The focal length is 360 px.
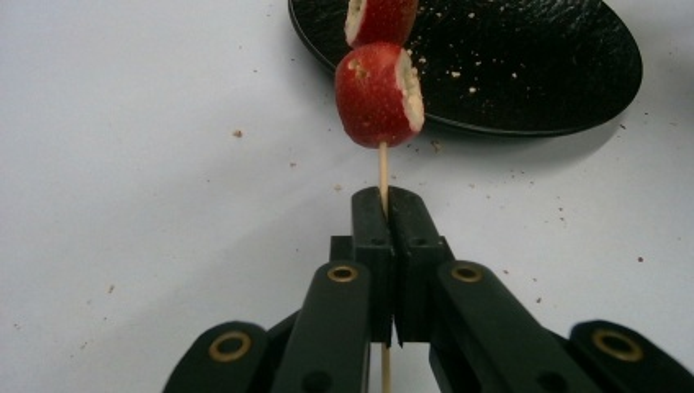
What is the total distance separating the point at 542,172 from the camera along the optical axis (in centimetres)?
17.5

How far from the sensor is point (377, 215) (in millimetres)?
90

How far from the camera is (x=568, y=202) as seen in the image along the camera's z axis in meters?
0.17

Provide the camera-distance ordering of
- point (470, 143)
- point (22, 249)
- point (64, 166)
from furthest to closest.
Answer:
point (470, 143) > point (64, 166) > point (22, 249)

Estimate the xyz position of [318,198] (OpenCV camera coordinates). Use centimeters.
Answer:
(-1.2, 0.1, 15.4)

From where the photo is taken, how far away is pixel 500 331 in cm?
5.4

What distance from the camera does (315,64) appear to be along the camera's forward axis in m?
0.20

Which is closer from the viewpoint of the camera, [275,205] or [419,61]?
[275,205]

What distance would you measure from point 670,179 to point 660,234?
4.1 cm

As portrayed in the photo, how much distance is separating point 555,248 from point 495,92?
87 millimetres

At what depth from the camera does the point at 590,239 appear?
15.5 centimetres

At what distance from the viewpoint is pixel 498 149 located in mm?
180

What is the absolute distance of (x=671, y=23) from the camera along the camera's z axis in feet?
0.91

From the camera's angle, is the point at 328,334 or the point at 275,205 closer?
the point at 328,334

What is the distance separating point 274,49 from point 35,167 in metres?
0.13

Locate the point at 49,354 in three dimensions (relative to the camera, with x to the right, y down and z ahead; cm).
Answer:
(-9.4, 5.0, 11.1)

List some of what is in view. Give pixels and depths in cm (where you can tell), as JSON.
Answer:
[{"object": "red hawthorn-like fruit", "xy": [377, 94], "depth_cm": 8.2}, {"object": "thin wooden skewer", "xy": [382, 167]}]

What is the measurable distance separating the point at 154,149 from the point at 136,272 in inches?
2.32
